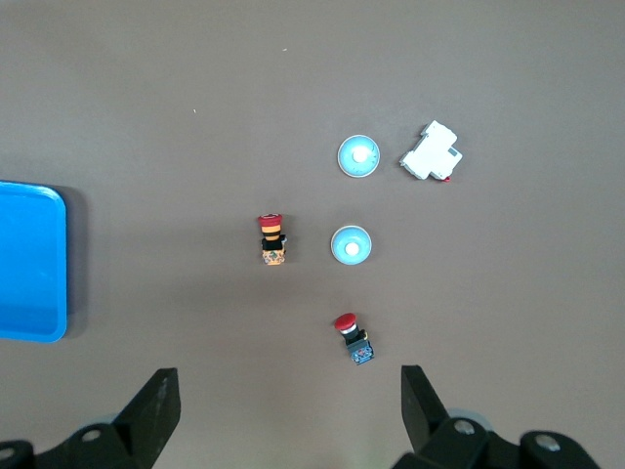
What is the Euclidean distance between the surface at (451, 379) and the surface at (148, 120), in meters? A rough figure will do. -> Approximately 0.66 m
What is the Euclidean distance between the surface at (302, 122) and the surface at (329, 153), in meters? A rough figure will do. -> Approximately 0.06 m
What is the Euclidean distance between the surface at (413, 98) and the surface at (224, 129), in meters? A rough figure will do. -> Approximately 0.30 m
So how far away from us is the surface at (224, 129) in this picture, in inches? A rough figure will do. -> Approximately 23 in
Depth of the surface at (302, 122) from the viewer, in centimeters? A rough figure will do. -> Approximately 59 cm
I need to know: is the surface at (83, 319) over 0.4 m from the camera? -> Yes
